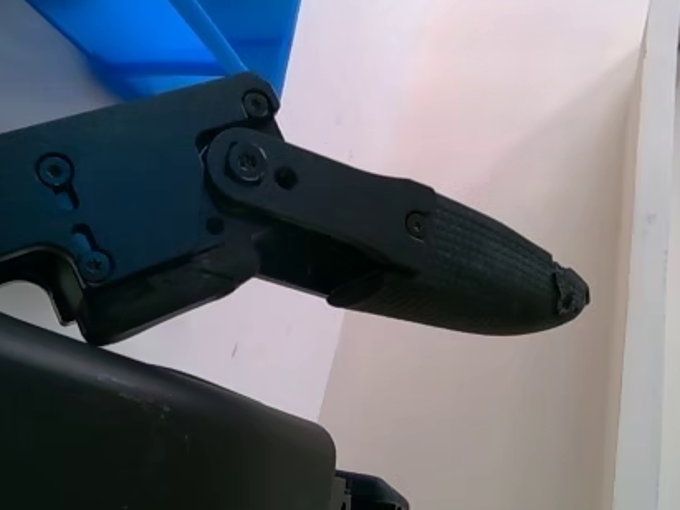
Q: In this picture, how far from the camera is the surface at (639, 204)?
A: The camera is 648 millimeters from the surface at (639, 204).
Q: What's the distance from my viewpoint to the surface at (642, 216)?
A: That's 643 millimeters.
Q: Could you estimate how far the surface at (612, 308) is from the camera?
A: About 772 millimeters.
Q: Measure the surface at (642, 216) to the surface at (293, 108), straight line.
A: Roughly 379 millimeters in a straight line.
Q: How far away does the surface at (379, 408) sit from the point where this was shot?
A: Roughly 790 millimeters from the viewpoint.
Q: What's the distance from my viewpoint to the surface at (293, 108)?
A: The depth is 453 millimeters.
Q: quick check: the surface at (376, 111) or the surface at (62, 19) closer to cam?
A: The surface at (62, 19) is in front.
